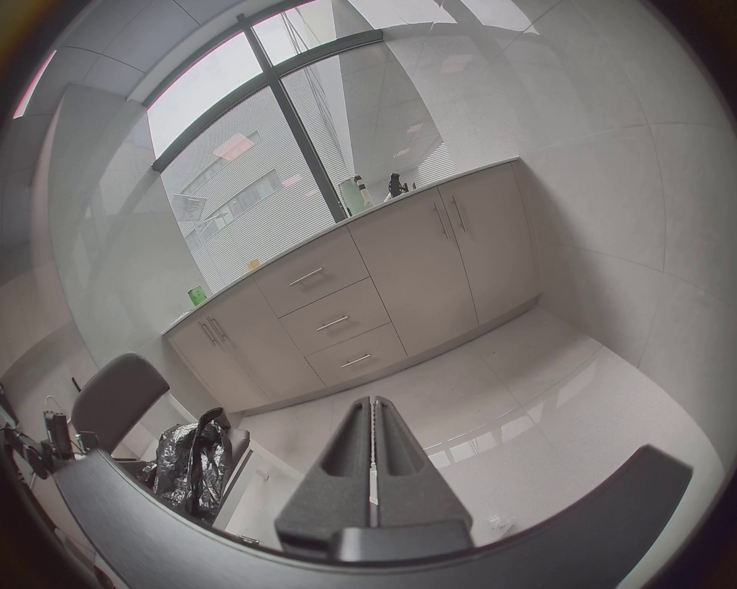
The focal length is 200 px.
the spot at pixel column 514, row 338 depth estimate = 84.0 centimeters.
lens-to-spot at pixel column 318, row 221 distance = 117.3 centimeters.
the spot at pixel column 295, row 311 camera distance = 82.2 centimeters.
